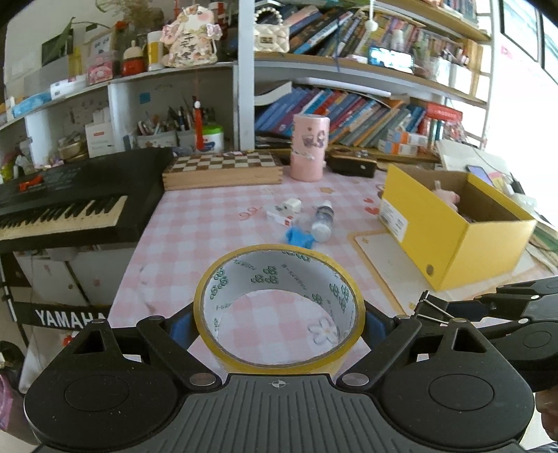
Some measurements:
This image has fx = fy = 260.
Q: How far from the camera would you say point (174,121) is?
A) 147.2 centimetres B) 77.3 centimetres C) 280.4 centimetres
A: B
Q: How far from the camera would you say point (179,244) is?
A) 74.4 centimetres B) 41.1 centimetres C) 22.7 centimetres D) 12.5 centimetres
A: B
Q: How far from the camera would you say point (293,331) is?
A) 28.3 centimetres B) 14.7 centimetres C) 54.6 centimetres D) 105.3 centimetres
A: A
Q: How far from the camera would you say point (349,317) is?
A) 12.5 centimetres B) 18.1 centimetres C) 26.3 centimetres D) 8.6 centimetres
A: A
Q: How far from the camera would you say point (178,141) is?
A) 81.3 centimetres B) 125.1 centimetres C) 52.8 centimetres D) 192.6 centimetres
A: A
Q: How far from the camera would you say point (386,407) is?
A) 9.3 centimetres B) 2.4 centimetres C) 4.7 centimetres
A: C
